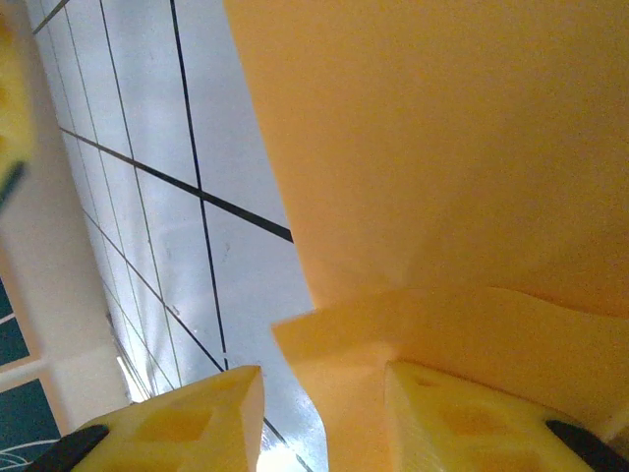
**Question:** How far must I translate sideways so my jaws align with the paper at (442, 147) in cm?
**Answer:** 2.1 right

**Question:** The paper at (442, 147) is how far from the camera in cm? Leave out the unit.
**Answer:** 7.0

